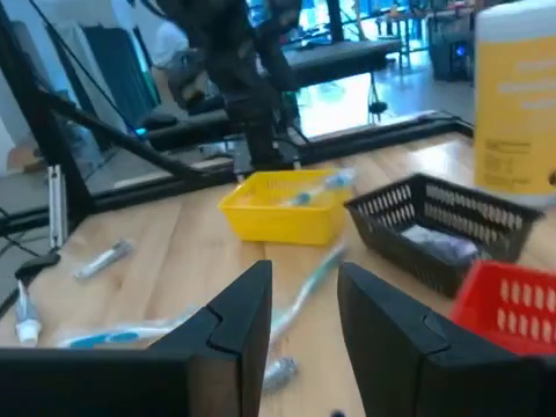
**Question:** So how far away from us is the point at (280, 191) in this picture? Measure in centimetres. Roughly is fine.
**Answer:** About 56 centimetres

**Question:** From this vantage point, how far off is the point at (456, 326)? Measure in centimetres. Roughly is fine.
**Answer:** About 7 centimetres

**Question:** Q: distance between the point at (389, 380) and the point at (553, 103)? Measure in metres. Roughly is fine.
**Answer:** About 0.42 metres

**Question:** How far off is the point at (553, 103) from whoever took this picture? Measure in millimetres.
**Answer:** About 376 millimetres

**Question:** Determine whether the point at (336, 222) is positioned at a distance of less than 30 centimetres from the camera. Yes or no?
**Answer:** No

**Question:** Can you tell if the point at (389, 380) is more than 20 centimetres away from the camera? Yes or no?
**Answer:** No

